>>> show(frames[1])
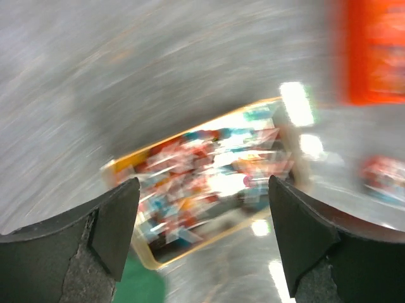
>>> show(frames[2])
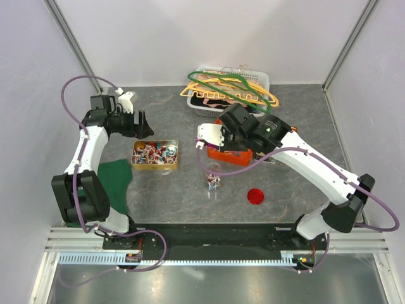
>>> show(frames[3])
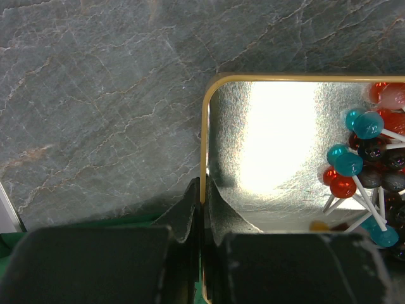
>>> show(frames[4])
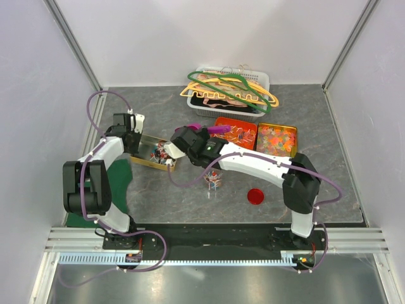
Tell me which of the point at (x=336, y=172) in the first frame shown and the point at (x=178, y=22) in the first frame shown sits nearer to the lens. The point at (x=178, y=22) in the first frame shown is nearer.
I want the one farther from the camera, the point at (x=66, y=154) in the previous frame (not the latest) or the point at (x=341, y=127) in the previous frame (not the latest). The point at (x=66, y=154) in the previous frame (not the latest) is the more distant one.
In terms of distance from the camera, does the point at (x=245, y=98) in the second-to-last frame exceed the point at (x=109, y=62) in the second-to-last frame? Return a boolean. false
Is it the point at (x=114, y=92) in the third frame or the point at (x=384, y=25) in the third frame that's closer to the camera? The point at (x=384, y=25) in the third frame, it seems.
